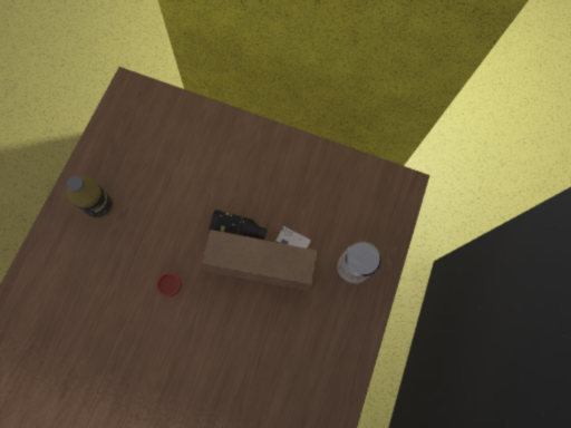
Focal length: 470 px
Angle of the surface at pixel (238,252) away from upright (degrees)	90°
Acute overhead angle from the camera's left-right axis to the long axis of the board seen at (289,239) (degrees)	27°
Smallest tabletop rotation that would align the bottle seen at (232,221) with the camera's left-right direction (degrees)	14°
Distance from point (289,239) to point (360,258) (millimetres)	186 millimetres
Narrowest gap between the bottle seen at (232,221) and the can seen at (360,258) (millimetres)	172 millimetres
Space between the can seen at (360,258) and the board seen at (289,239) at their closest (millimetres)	76 millimetres
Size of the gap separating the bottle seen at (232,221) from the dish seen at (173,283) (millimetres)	116 millimetres
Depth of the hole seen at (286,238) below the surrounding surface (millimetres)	5 millimetres
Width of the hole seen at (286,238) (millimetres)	19 millimetres
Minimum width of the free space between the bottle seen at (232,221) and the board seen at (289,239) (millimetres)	24 millimetres
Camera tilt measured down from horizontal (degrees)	73°
